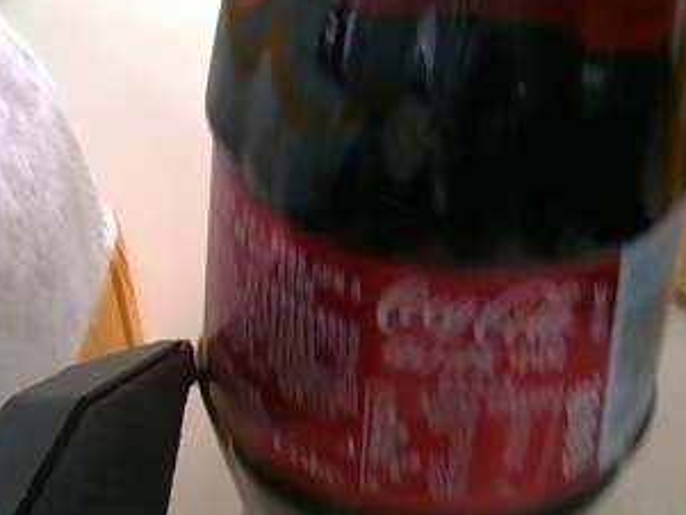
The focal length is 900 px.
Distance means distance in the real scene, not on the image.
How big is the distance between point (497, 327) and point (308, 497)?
0.03m

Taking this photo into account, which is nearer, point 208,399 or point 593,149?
point 593,149

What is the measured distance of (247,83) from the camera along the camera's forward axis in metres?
0.09

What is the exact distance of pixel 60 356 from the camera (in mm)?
128

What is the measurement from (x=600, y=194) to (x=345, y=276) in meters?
0.02

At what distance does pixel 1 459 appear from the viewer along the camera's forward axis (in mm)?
71

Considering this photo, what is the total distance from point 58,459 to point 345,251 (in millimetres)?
30

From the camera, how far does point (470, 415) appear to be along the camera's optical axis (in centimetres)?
8.9

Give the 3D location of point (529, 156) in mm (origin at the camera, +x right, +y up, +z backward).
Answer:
(16, 9, -76)

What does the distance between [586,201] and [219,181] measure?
1.42 inches

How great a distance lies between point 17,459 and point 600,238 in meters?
0.05

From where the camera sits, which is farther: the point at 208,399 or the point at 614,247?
the point at 208,399

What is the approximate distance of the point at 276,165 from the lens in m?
0.08

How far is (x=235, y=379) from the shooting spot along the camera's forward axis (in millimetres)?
97

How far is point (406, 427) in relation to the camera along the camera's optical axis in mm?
90

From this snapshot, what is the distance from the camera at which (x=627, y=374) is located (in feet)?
0.30

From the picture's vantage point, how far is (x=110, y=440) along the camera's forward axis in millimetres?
79

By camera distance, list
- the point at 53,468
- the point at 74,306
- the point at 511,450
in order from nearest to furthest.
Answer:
the point at 53,468, the point at 511,450, the point at 74,306

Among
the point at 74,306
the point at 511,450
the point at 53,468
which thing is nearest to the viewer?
the point at 53,468

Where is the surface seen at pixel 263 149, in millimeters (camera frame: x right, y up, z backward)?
(-7, 10, -84)

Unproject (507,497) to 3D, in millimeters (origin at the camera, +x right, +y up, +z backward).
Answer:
(18, -26, -94)

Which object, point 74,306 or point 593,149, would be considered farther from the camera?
point 74,306

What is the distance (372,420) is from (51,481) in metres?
0.03
